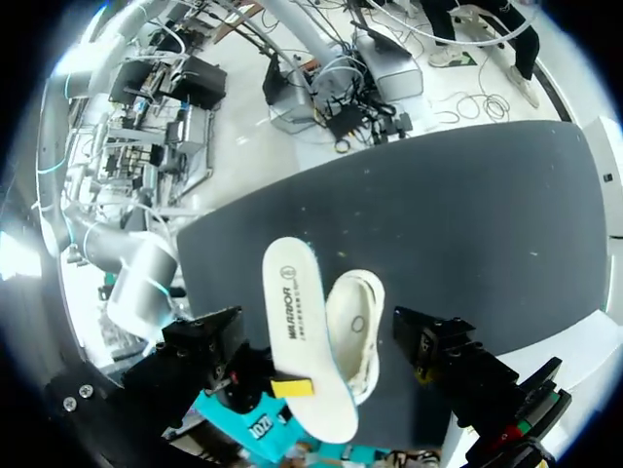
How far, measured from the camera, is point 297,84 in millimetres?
818

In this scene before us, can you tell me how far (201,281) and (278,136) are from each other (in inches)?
41.98

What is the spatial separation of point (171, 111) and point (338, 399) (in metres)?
2.80

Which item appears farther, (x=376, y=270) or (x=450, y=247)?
(x=376, y=270)

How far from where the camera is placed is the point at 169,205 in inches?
79.70

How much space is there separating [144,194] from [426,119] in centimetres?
322.3

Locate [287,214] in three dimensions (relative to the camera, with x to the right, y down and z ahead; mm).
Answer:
(-54, -45, 372)

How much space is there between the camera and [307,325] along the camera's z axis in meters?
0.17

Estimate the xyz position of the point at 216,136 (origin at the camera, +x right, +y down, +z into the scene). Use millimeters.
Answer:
(-938, -965, 1575)

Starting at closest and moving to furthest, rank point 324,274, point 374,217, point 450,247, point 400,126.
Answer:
point 450,247 < point 374,217 < point 324,274 < point 400,126

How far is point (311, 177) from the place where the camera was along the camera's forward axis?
0.34 metres

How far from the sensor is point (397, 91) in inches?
29.29

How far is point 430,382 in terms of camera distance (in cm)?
5.7

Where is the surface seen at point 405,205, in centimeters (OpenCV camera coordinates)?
(12.7, -5.0, 27.6)

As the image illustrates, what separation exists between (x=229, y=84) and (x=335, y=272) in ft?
7.34

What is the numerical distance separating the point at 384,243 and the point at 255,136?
141.1cm

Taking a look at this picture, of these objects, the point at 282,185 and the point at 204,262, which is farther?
the point at 204,262

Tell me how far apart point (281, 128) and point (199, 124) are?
1164 millimetres

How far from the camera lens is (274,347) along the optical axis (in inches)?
7.42

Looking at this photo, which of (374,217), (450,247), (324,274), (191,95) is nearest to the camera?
(450,247)

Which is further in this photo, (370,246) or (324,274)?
(324,274)

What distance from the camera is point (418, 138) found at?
10.11 inches

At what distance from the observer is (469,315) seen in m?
0.23
